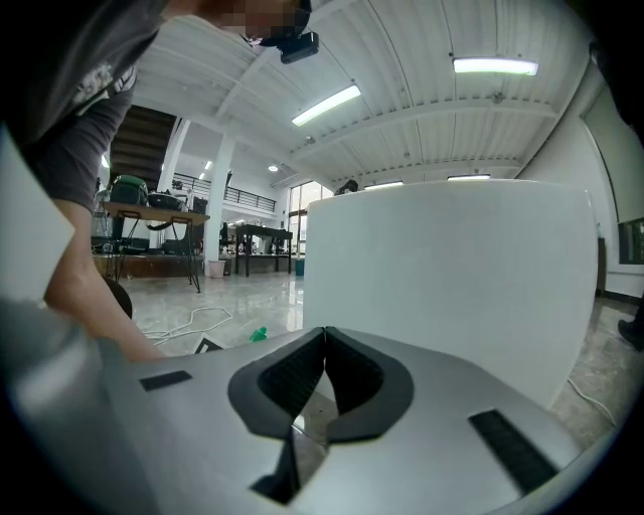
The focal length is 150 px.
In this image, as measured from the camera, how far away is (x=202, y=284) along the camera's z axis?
156.9 centimetres

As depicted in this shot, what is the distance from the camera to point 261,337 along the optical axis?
0.975ft

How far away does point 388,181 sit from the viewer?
4039mm

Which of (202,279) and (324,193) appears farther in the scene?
(324,193)

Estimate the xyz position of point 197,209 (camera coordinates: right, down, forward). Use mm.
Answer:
(-2219, -806, 2188)

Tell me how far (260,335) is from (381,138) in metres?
3.65

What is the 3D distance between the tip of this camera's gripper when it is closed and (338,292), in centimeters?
26.5

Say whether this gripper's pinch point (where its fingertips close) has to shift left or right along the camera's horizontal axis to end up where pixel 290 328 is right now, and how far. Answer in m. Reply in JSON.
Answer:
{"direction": "left", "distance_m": 0.179}

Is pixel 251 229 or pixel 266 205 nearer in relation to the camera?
pixel 251 229

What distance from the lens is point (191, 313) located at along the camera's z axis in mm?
776

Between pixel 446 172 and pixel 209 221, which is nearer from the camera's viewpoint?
pixel 209 221

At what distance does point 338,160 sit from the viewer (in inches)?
138.70

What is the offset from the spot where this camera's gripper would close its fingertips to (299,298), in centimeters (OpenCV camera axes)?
(-22.4, 36.5, 132.9)

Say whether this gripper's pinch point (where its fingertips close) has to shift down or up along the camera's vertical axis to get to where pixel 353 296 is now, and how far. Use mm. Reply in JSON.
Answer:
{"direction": "down", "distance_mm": 42}

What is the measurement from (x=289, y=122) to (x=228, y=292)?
9.875 ft

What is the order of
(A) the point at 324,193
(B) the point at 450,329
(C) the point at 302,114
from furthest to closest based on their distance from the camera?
1. (A) the point at 324,193
2. (C) the point at 302,114
3. (B) the point at 450,329

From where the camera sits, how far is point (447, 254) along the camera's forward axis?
0.731ft

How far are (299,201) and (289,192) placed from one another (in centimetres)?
59.0

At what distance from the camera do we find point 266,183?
19.545 ft

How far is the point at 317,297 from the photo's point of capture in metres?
0.41

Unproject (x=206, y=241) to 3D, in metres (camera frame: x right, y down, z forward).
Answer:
(-1.860, -0.213, 2.085)

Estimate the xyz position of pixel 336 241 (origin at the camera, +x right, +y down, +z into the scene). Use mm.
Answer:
(33, -32, 366)

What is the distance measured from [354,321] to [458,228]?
28.7cm

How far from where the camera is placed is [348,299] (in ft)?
1.14

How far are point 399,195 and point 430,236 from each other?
0.10 meters

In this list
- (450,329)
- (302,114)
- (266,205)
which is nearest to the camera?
(450,329)

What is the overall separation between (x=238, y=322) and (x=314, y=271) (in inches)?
28.05
